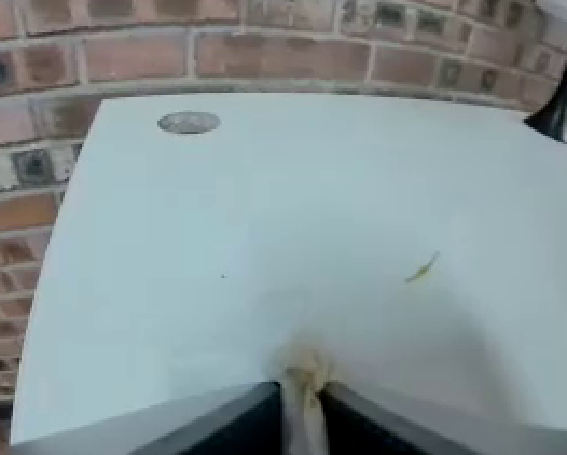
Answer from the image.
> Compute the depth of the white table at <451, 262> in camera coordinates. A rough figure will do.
That's 18cm.
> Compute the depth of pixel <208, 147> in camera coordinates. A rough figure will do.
That's 26cm.
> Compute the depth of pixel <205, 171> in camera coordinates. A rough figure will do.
That's 23cm.
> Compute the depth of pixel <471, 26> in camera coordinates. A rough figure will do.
That's 42cm.
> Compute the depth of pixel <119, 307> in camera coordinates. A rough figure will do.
That's 13cm.
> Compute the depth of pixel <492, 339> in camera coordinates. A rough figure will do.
That's 14cm.
